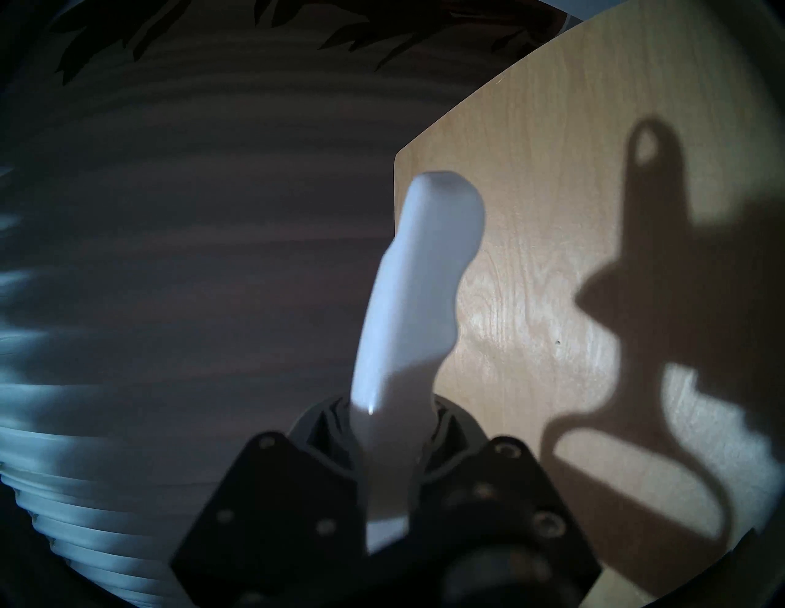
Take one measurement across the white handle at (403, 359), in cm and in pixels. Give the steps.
Physical size ≈ 2.4 cm
Endpoints: (358, 349), (438, 368)
Apparent size = √((438 − 358)² + (368 − 349)²) = 82 px
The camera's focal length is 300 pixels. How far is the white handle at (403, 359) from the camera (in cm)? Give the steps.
Distance = focal length × physical size / apparent size = 300 × 2.4 / 82 = 8.8 cm
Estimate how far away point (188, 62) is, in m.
0.704
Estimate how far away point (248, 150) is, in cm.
82.7
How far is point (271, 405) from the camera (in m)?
1.095
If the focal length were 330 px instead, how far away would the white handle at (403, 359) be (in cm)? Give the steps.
Distance = focal length × physical size / apparent size = 330 × 2.4 / 82 = 9.7 cm
